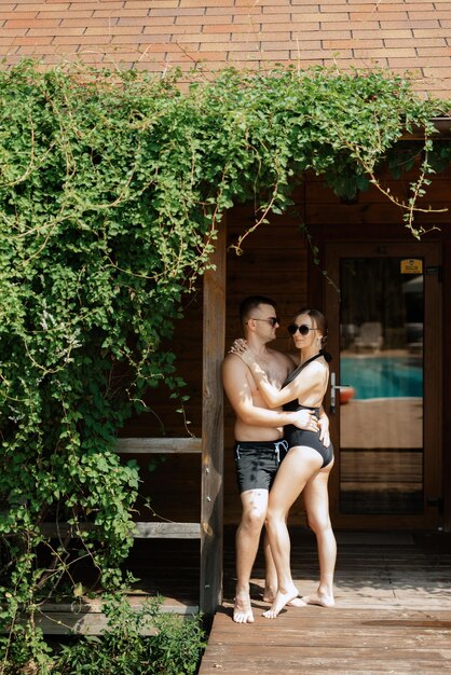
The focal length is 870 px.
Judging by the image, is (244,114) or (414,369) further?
(414,369)

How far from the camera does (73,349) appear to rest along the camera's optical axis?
5383mm

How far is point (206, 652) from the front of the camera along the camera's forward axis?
4.88 metres

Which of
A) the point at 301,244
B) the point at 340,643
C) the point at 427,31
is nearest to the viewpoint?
the point at 340,643

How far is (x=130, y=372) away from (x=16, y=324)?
92cm

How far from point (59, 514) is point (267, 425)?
150cm

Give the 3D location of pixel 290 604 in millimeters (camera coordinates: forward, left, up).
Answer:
(5594, -417, -1708)

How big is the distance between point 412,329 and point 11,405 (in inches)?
156

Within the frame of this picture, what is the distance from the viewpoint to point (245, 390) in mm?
5465

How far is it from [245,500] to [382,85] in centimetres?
270

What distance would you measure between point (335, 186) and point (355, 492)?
334 centimetres

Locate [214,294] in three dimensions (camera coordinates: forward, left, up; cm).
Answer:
(558, 7, 27)

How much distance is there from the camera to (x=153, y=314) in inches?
213

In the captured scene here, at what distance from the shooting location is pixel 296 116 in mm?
5281

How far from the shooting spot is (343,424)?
794 centimetres

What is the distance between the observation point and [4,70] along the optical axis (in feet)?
19.1

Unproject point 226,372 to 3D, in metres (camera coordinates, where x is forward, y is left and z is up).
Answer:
(5.52, 0.00, -0.22)

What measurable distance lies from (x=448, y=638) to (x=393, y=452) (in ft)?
9.44

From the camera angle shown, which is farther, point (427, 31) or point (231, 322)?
point (231, 322)

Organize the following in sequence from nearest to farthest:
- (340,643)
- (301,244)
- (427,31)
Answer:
(340,643) → (427,31) → (301,244)

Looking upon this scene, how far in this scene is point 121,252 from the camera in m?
5.35

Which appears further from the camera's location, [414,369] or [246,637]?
[414,369]

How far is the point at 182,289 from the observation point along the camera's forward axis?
5.35m
